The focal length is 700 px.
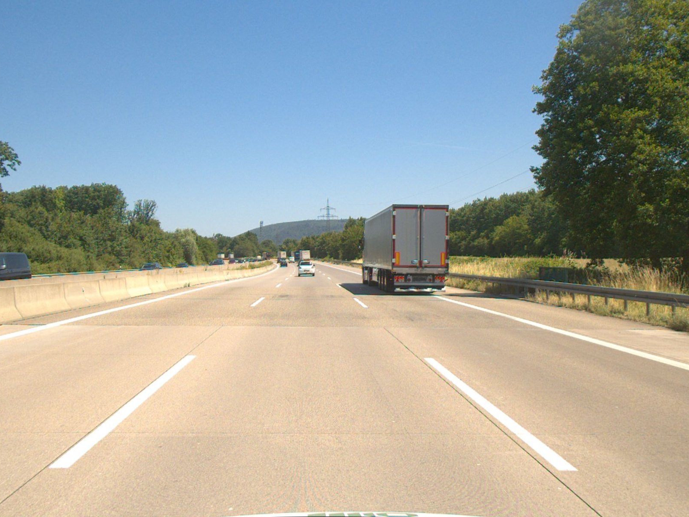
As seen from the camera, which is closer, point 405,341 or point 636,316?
point 405,341

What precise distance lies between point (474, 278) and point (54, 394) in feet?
108

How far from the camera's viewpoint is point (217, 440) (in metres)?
5.92

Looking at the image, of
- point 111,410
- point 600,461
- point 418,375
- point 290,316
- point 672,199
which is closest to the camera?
point 600,461

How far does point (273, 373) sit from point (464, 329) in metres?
7.42

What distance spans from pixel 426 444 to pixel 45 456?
3.06 m

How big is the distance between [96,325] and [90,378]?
763cm

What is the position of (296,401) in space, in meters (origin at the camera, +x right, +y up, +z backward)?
(-0.52, -1.49, -7.62)

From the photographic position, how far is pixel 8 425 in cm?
636

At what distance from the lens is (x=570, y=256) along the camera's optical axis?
40260 millimetres

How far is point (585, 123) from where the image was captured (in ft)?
95.7

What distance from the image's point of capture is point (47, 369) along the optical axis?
951cm

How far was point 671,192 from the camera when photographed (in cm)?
2812

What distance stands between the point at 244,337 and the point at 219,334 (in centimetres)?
80

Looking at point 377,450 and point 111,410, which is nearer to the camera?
point 377,450

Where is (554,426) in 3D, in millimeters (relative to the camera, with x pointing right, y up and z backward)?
(1966, -1496, -6575)

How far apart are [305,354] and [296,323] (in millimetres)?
5436

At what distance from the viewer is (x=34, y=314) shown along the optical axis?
696 inches

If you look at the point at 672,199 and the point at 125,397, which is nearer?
the point at 125,397

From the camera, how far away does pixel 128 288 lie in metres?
27.7

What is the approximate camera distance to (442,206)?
101ft

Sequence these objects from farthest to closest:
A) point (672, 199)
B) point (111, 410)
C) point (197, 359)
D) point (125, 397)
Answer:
point (672, 199) > point (197, 359) > point (125, 397) > point (111, 410)

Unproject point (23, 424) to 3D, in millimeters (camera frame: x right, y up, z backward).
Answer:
(-3003, -1479, -6430)
